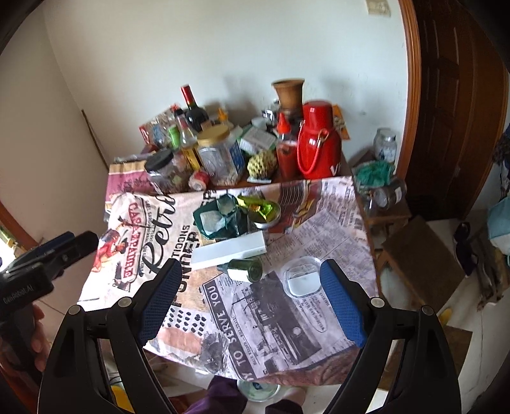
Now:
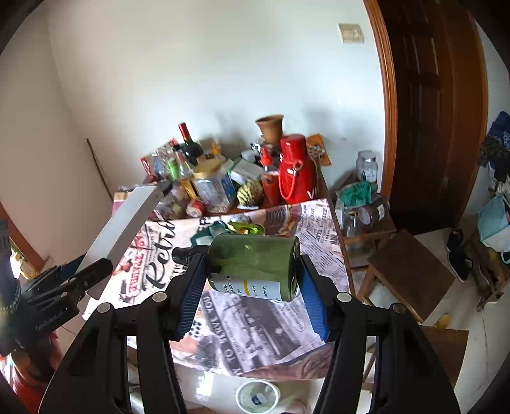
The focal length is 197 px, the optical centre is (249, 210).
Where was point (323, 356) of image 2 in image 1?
[345, 361]
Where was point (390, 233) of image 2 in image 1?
[404, 218]
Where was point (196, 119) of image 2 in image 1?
[201, 83]
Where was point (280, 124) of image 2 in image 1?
[299, 89]
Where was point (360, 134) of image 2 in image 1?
[380, 110]
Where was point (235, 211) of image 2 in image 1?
[244, 184]
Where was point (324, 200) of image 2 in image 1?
[349, 177]
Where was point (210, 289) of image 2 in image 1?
[216, 276]
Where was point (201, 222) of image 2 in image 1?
[206, 196]
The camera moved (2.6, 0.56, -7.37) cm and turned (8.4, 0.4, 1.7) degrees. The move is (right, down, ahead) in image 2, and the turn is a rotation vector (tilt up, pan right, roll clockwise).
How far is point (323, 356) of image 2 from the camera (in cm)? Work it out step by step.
Match in image 1: (345, 361)
Lens distortion: too large to triangulate
Estimated depth ≈ 24.1 cm
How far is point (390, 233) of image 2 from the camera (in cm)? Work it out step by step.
Match in image 1: (404, 218)
Lens distortion: too large to triangulate
Estimated depth ≈ 68.2 cm
